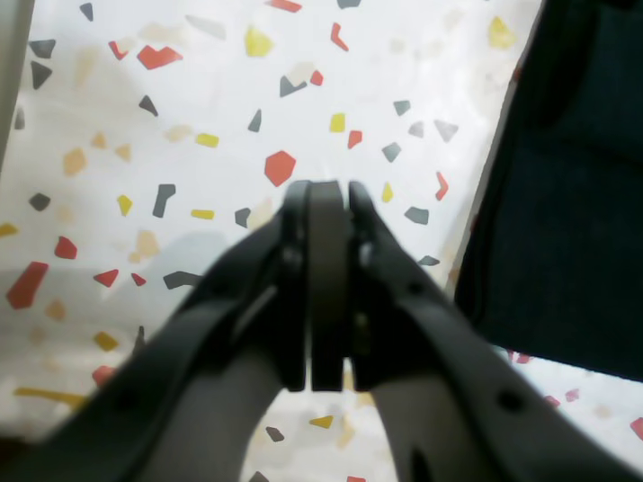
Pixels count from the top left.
Can you tell if the spot at (611, 195) is closer to the camera than the spot at (250, 275)? (yes/no)
Answer:
no
Can you tell if the spot at (466, 73) is closer to the camera than the spot at (154, 389)? (yes/no)
Answer:
no
What is the distance between the camera and the spot at (55, 164)?
Answer:
197 mm
depth of the spot at (413, 159)
Answer:
206 mm
Range to the spot at (365, 74)?
Answer:
202 mm
